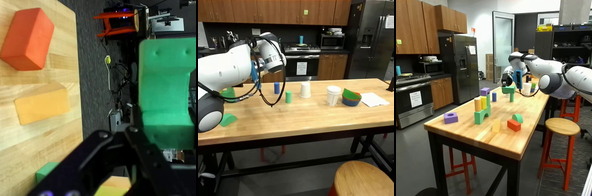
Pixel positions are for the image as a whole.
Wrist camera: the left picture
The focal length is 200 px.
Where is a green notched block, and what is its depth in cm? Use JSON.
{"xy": [165, 89], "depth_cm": 15.2}
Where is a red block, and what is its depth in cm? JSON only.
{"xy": [27, 40], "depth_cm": 23.7}
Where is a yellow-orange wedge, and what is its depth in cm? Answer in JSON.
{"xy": [42, 103], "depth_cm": 27.9}
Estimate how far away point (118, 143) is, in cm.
11.9
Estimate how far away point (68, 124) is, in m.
0.400
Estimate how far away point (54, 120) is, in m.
0.353
